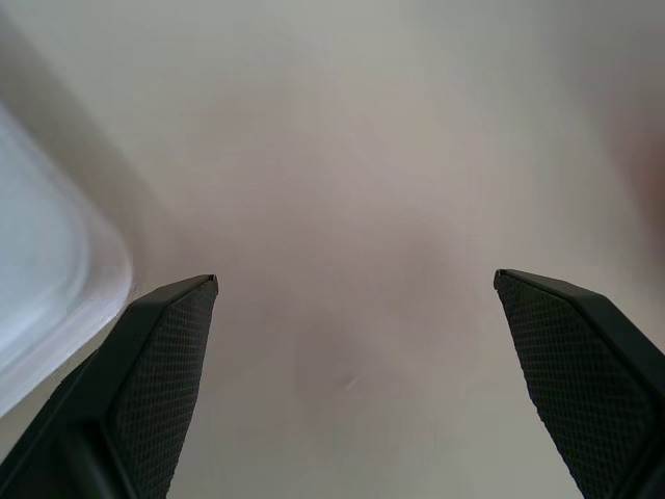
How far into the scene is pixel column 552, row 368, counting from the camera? 3.0in
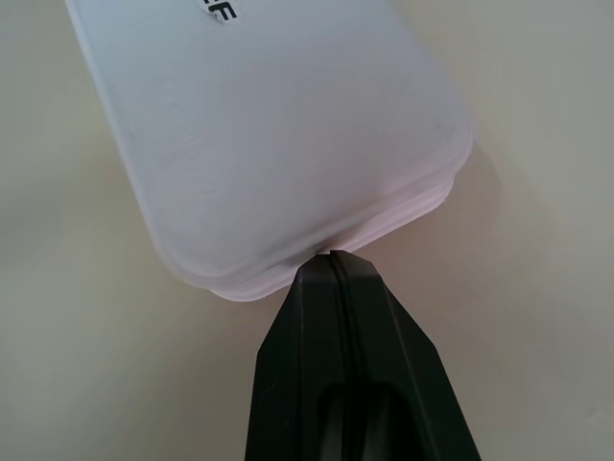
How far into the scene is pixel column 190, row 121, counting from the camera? 3.7in
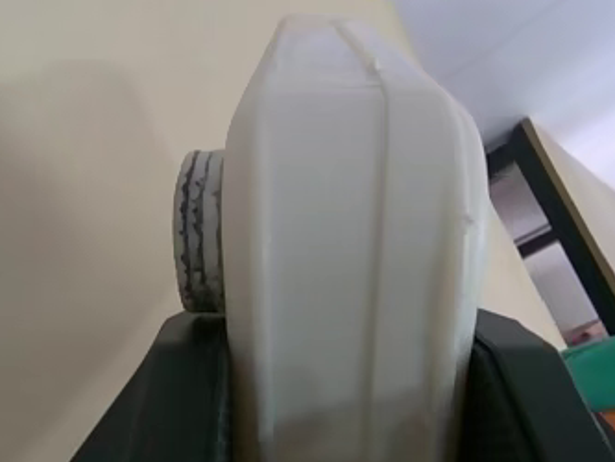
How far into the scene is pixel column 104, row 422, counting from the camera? 2.6in
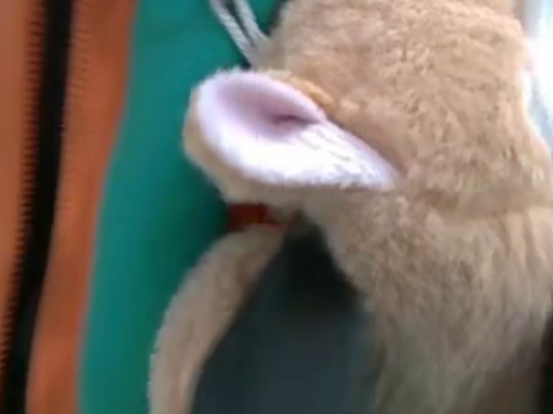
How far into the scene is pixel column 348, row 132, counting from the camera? 2.9in
